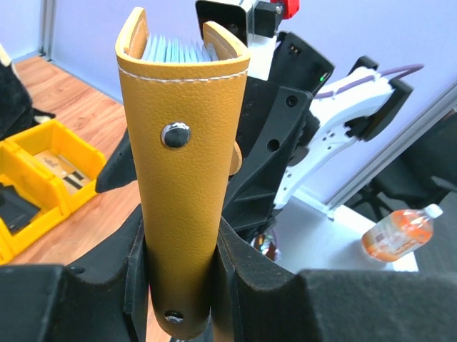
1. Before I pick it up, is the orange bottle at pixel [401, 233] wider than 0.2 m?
No.
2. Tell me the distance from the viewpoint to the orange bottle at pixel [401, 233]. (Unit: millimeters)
772 mm.
